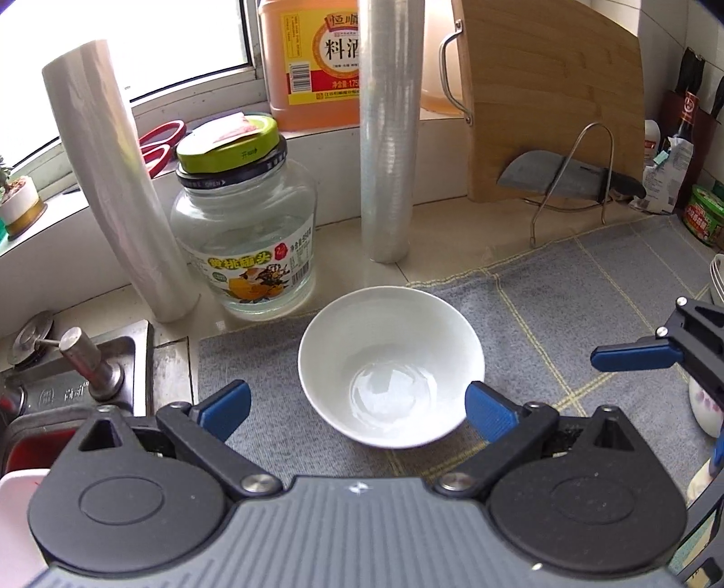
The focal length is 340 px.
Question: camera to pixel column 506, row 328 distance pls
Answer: 262 mm.

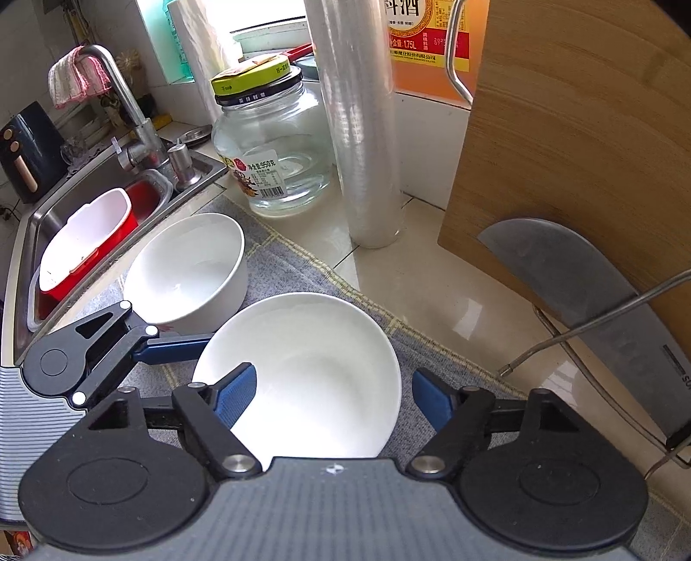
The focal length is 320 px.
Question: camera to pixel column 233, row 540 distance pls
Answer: 34 mm.

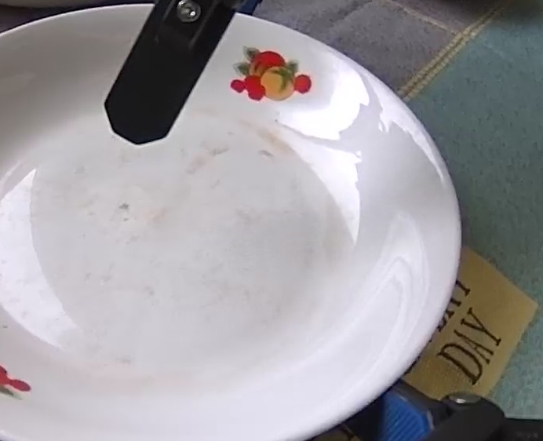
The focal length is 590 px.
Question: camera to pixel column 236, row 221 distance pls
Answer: 190 mm.

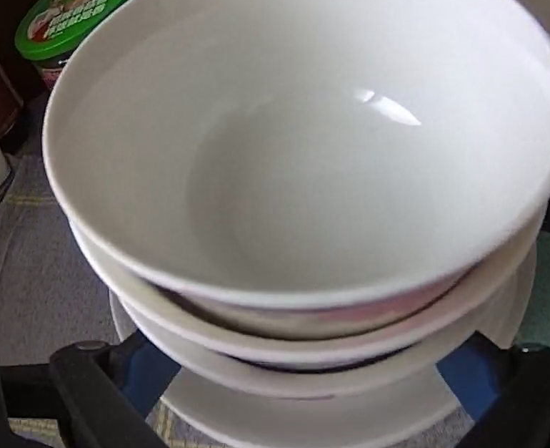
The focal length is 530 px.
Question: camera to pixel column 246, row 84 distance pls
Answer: 139 mm.

